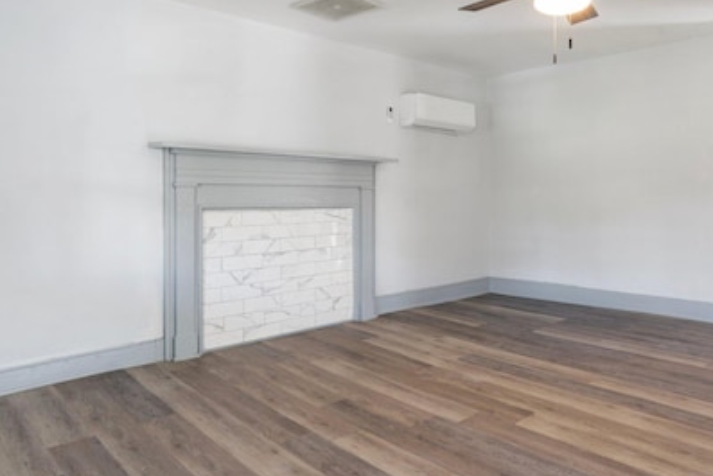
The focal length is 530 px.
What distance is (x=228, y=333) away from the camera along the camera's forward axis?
401 centimetres

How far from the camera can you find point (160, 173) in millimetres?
3696

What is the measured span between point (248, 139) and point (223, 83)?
0.43 meters

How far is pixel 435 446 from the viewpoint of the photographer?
2301 mm

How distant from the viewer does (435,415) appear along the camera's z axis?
8.59 feet

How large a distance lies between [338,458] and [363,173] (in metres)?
2.87

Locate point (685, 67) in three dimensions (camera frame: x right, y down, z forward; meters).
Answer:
(2.86, -1.48, 4.18)

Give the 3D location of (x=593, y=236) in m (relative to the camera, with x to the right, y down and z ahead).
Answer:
(2.35, -0.02, 4.93)

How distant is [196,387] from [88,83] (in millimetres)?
1935

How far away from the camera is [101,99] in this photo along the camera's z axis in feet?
11.4

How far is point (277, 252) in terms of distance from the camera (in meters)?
4.27

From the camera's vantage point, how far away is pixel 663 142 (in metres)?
4.38

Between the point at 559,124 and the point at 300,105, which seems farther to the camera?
the point at 559,124

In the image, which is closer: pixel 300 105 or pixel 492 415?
pixel 492 415

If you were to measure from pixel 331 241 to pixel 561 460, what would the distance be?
283cm

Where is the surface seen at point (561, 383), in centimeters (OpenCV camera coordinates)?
(120, 84, 295)

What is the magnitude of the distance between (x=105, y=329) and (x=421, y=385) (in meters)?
2.00

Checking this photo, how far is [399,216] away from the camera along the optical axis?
506 centimetres

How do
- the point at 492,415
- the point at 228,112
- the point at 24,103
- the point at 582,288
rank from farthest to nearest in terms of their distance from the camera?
the point at 582,288 > the point at 228,112 > the point at 24,103 > the point at 492,415

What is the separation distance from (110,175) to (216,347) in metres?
1.35

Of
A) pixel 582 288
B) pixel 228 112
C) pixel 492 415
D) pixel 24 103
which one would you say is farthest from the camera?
pixel 582 288

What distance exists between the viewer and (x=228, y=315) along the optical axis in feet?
13.2

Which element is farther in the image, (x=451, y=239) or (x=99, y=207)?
(x=451, y=239)
